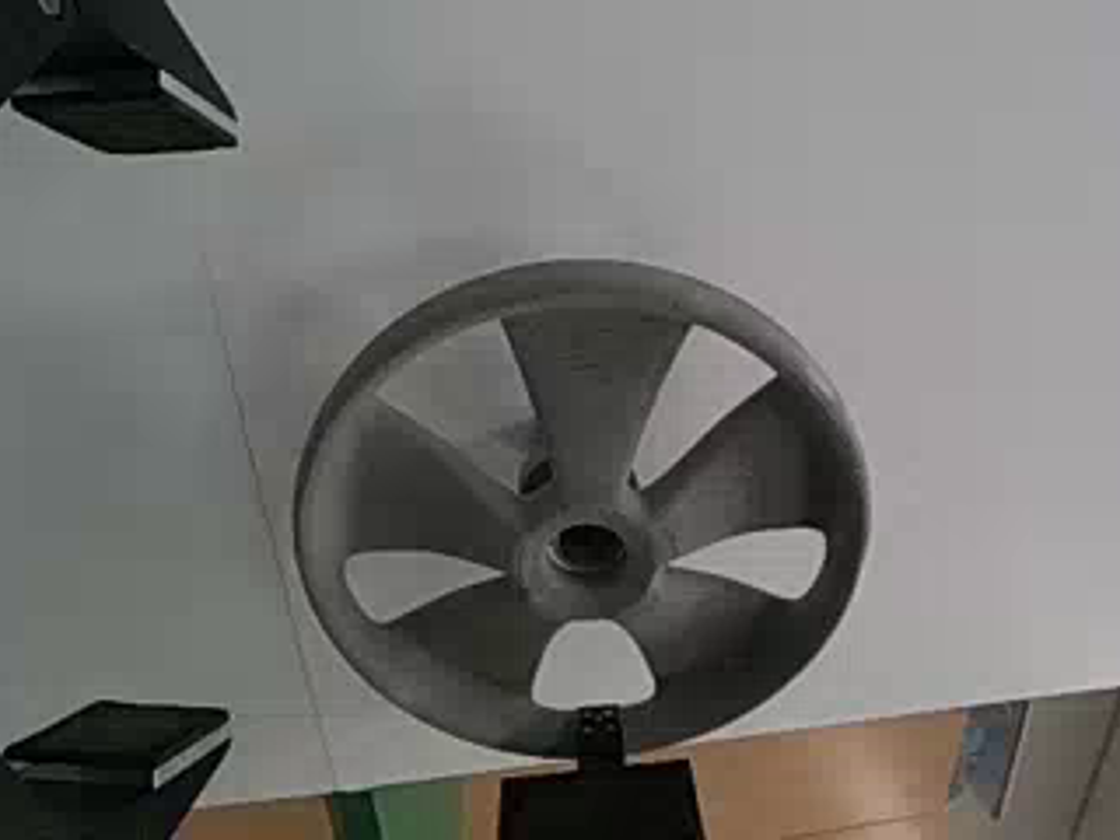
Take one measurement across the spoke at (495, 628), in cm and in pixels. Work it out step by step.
Actual size: about 6.7 cm
Edge pixels: (434, 598), (540, 651)
Apparent size = sqrt((540 - 434)^2 + (651 - 598)^2) = 119 px
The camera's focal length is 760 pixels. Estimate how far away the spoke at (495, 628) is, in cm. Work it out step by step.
Depth = focal length * actual size / apparent size = 760 * 6.7 / 119 = 42.8 cm
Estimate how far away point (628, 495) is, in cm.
38.1
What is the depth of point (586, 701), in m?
0.588
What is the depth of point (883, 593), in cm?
58.0
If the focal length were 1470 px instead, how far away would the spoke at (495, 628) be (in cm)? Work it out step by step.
Depth = focal length * actual size / apparent size = 1470 * 6.7 / 119 = 82.8 cm
